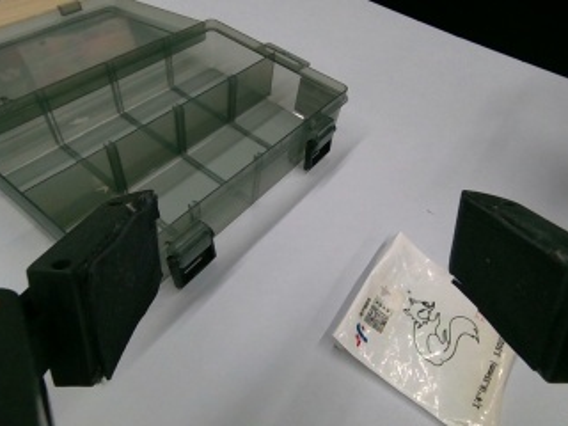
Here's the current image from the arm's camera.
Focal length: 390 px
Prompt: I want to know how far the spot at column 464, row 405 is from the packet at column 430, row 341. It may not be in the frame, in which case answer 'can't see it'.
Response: The distance of the spot at column 464, row 405 from the packet at column 430, row 341 is about 3.1 cm.

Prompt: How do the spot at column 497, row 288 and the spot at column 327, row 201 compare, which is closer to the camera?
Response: Between the spot at column 327, row 201 and the spot at column 497, row 288, the nearer to the camera turns out to be the spot at column 497, row 288.

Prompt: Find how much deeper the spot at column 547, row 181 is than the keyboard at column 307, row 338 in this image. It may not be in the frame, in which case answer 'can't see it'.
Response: can't see it

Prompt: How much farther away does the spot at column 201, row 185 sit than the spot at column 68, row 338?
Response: From the camera, the spot at column 201, row 185 is more distant than the spot at column 68, row 338 by 17.7 cm.

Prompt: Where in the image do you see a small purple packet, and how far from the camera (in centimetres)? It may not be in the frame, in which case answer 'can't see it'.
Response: can't see it

